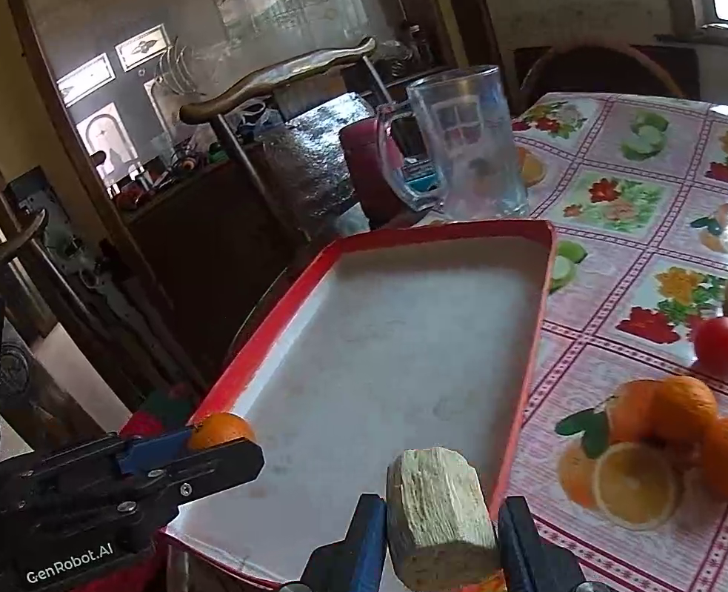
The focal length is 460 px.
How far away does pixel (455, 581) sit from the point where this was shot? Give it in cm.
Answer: 9.9 centimeters
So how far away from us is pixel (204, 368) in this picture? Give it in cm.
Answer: 131.1 centimeters
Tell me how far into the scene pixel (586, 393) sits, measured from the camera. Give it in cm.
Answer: 22.2 centimeters
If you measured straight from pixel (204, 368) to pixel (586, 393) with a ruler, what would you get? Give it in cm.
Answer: 125.5 centimeters
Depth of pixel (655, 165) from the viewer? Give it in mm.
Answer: 385 millimeters
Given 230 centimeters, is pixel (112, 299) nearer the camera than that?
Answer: yes
